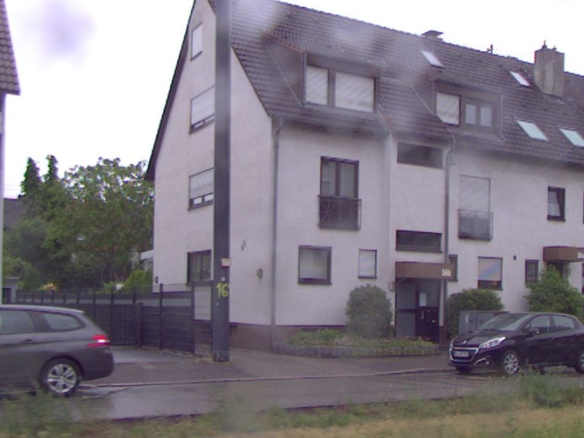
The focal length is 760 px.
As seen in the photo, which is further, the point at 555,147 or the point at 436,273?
the point at 555,147

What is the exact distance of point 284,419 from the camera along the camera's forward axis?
29.5 feet

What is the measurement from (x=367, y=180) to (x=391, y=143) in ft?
4.47

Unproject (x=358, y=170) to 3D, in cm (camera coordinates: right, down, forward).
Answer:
(219, -150, 2498)

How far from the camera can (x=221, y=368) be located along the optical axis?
1638 cm

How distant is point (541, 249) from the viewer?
28633mm

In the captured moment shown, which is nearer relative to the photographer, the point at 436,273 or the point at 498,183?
the point at 436,273

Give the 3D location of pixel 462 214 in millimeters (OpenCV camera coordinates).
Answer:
(6170, -123, 27486)

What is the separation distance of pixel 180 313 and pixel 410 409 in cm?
1167

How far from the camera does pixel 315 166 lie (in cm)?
2413

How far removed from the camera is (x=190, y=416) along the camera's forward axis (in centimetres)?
876

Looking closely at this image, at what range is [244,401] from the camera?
30.5ft

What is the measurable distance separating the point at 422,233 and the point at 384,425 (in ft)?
60.8

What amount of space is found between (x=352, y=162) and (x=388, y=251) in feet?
9.91

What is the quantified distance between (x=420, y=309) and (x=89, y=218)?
137 ft

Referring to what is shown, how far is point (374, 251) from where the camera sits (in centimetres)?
2505

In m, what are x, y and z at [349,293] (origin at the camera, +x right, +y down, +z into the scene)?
(1.77, 2.21, 23.17)

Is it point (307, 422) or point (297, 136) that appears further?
point (297, 136)

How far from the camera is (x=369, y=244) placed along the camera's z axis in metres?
25.1

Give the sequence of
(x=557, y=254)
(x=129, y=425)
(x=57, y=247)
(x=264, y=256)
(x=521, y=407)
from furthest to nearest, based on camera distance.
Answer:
(x=57, y=247)
(x=557, y=254)
(x=264, y=256)
(x=521, y=407)
(x=129, y=425)

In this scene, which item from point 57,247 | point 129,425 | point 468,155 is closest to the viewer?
point 129,425

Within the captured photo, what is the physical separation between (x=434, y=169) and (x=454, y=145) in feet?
5.62

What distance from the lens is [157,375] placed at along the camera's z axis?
597 inches
